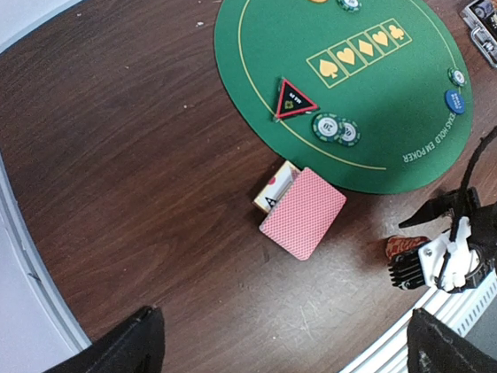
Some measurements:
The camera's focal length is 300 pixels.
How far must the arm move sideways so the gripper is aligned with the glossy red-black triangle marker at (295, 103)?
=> That's 1.6 cm right.
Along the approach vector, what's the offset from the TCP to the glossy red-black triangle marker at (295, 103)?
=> Roughly 33.2 cm ahead of the tips.
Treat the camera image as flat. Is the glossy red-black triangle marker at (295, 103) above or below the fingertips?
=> The glossy red-black triangle marker at (295, 103) appears above the fingertips in the camera image.
